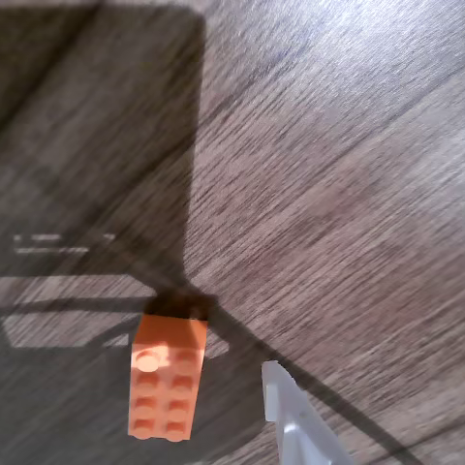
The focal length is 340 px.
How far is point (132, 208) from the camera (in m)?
0.080
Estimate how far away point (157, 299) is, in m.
0.091
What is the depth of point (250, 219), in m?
0.081
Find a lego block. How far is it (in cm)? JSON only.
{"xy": [168, 379], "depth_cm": 8.7}
